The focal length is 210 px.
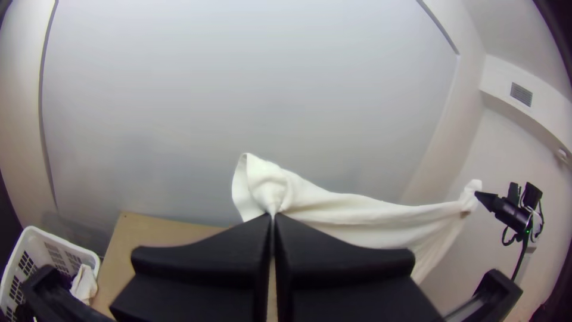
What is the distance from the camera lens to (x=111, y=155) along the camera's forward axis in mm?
514

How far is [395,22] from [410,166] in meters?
0.70

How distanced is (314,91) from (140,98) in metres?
0.53

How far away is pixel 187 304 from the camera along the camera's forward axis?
33 mm

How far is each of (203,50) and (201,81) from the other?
0.09m

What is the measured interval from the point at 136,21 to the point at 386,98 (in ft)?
2.91

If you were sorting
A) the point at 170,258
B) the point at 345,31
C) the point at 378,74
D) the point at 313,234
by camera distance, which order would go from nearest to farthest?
the point at 170,258 < the point at 313,234 < the point at 345,31 < the point at 378,74

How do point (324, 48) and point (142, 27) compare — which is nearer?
point (142, 27)

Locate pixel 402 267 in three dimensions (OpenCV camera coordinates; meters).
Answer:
(0.031, 0.025, 0.038)

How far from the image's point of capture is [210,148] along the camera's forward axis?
24.01 inches

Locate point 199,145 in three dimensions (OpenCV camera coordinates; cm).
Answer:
(-21.9, -5.8, 59.7)

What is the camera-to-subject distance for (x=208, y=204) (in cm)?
70.6

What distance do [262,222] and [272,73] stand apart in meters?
0.55

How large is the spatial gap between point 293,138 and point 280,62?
0.25 meters

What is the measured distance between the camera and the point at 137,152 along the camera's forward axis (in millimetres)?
544

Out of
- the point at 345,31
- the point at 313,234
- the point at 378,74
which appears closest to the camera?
the point at 313,234

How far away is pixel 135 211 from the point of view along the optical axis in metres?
0.63

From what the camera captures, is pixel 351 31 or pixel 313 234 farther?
pixel 351 31

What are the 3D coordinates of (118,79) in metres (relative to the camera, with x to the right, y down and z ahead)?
(-0.433, -0.242, 0.427)

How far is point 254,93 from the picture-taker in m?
0.57

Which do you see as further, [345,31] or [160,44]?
[345,31]

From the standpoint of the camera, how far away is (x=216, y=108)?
1.833ft

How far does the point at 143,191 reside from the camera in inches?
23.84
